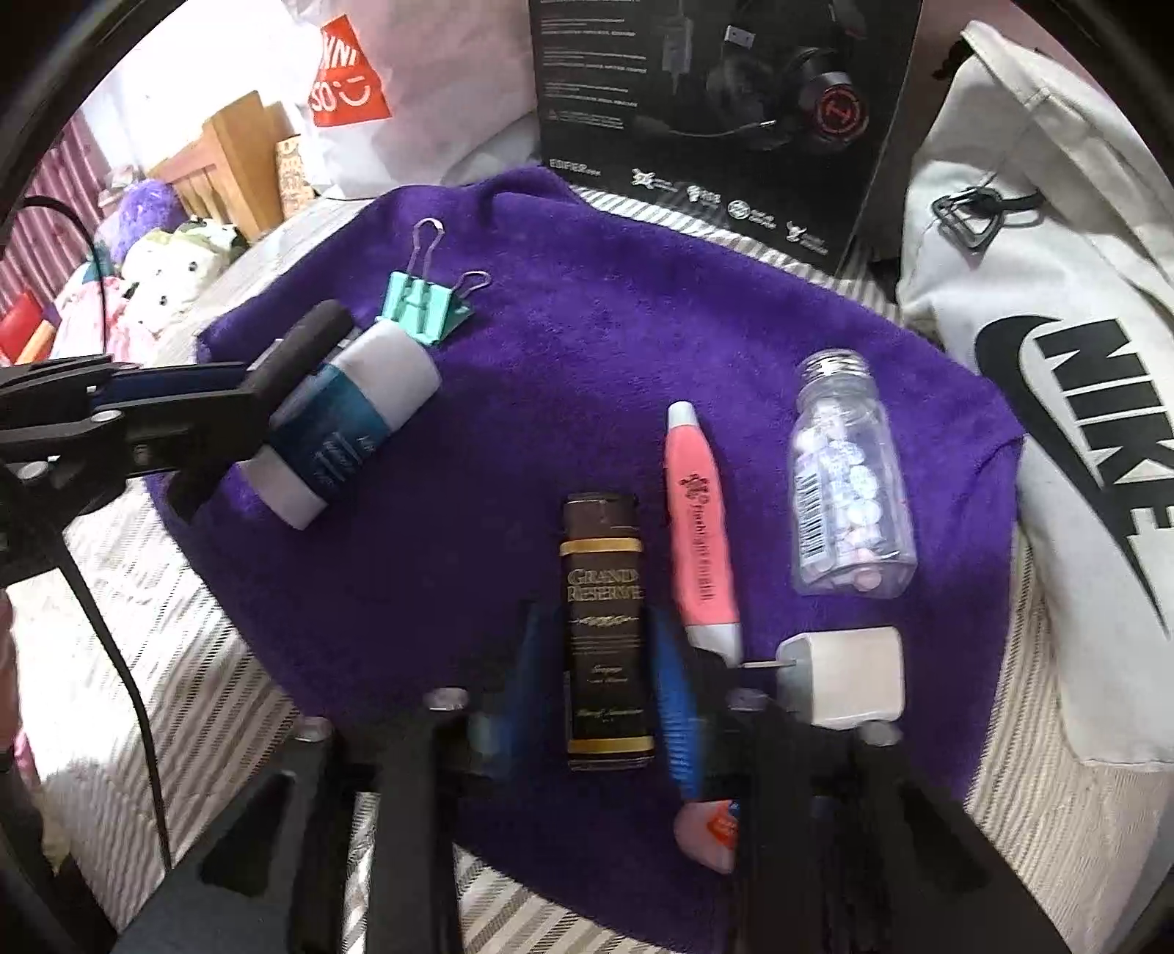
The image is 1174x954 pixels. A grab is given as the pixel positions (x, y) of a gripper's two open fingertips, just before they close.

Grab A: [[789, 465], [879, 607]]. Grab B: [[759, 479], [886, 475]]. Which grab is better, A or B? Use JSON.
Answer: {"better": "B", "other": "slips"}

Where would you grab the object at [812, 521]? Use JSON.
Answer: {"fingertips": [[741, 462], [897, 440]]}

